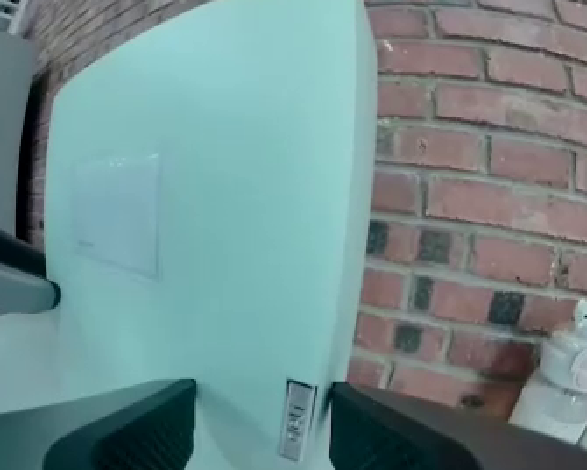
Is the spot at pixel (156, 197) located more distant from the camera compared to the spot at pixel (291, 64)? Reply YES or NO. YES.
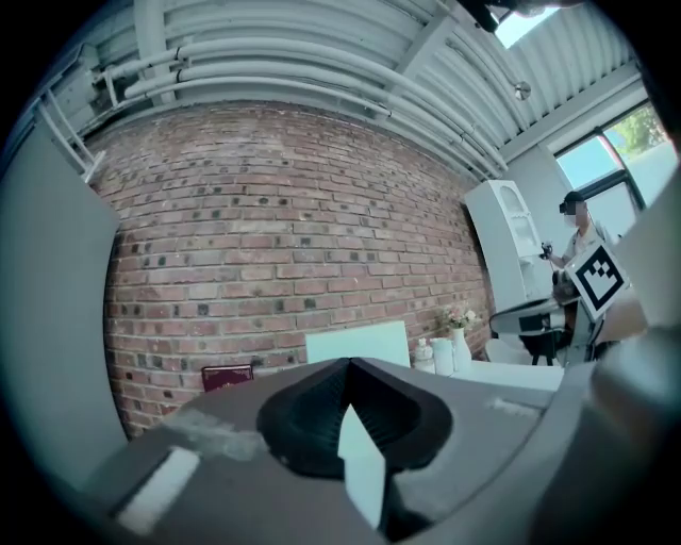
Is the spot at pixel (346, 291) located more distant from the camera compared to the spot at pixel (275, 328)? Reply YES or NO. YES.
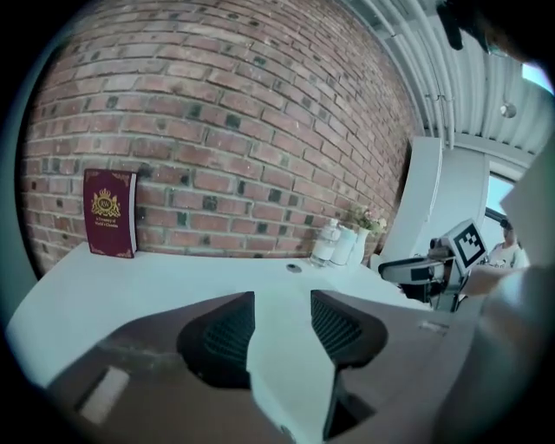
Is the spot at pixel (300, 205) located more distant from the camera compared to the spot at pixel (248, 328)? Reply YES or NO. YES.
